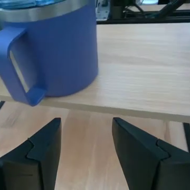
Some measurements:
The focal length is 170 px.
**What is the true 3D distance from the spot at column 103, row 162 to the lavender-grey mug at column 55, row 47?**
21.6 centimeters.

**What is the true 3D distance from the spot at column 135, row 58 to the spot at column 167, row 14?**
43.1 centimeters.

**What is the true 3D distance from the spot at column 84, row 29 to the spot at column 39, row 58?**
5.0 centimeters.

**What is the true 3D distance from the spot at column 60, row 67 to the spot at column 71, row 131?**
19.4 centimeters.

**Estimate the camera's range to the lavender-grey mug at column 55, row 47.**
15.2 centimeters.

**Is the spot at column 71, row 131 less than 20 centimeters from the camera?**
No.

